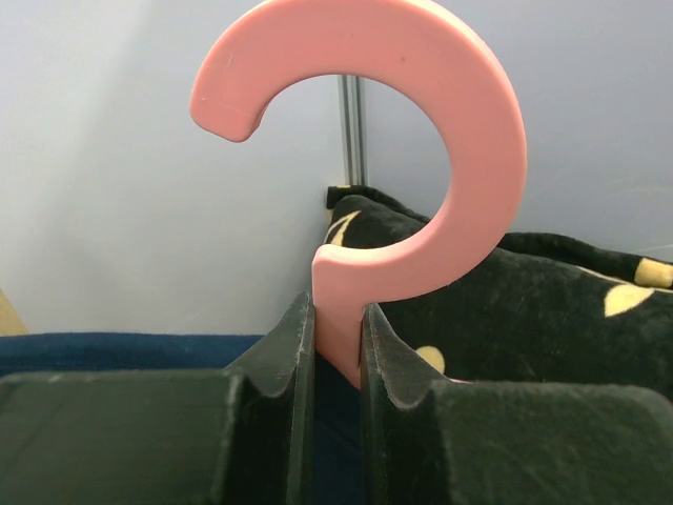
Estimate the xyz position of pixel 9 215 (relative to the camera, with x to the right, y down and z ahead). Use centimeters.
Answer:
(-31.8, -3.9, 38.7)

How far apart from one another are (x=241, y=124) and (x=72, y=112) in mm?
410

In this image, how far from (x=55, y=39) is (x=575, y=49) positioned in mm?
539

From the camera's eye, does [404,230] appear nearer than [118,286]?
No

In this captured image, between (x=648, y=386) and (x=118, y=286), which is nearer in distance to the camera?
(x=648, y=386)

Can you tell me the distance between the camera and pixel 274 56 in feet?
0.267

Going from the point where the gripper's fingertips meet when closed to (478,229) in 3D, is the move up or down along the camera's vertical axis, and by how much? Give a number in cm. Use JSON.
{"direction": "up", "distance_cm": 2.5}

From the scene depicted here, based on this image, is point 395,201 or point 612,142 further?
point 395,201

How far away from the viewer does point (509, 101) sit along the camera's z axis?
0.078 meters

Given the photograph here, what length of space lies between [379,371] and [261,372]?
0.075 feet

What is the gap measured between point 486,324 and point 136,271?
414 mm

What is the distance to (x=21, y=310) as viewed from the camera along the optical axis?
417 millimetres

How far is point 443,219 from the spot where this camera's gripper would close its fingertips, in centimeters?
6.3

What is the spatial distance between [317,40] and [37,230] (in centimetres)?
44.8

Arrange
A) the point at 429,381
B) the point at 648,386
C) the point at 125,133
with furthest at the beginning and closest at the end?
the point at 125,133, the point at 648,386, the point at 429,381

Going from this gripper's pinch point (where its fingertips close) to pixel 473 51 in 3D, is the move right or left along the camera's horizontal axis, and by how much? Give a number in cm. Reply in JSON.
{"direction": "right", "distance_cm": 2.4}

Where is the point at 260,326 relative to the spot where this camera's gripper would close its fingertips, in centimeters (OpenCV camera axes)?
(-13.7, 9.9, 53.7)

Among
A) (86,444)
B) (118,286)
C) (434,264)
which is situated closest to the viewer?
(86,444)

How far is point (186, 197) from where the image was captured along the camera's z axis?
0.520m

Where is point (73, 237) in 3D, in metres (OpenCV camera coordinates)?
(-0.288, -0.020, 0.434)

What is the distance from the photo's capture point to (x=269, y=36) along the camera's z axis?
7.9cm

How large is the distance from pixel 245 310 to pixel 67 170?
1.051 feet

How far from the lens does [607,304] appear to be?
41.2cm

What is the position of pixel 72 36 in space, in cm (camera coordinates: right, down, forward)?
(-25.7, -20.8, 38.4)

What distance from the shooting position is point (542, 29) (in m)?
0.474

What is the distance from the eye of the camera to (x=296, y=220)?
67.9 cm

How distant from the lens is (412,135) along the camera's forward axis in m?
0.645
